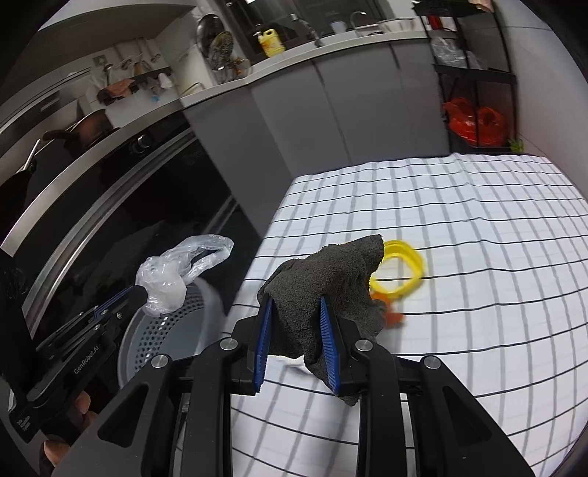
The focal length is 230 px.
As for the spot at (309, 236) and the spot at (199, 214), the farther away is the spot at (199, 214).
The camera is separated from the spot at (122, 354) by 31 centimetres.
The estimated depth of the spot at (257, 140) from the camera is 96 centimetres.
